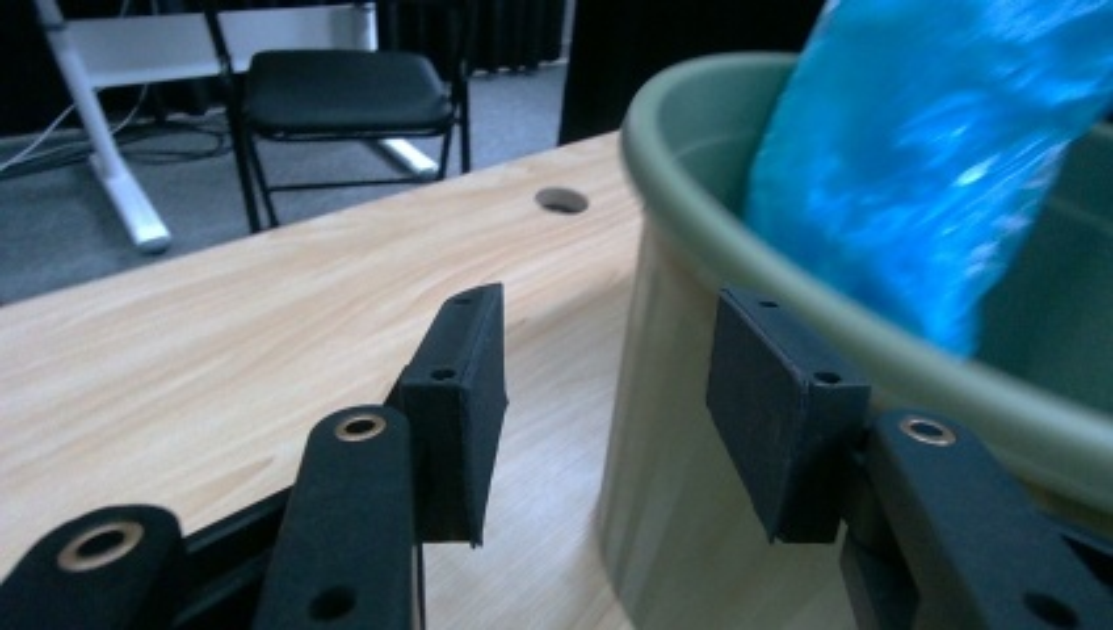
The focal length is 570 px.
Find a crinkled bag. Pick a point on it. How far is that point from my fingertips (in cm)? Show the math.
Where the fingertips would meet: at (605, 353), depth: about 11.4 cm
Crinkled bag: at (943, 93), depth: about 17.2 cm
Ahead = object depth - fingertip depth = 17.2 - 11.4 = 5.8 cm
Right of the fingertips: about 10.8 cm
Down from the fingertips: about -7.5 cm
Total distance = sqrt(ahead^2 + right^2 + down^2) = sqrt(5.8^2 + 10.8^2 + (-7.5)^2) = 14.4 cm
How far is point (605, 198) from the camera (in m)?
0.54
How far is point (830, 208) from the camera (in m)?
0.18
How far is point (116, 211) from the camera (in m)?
1.43
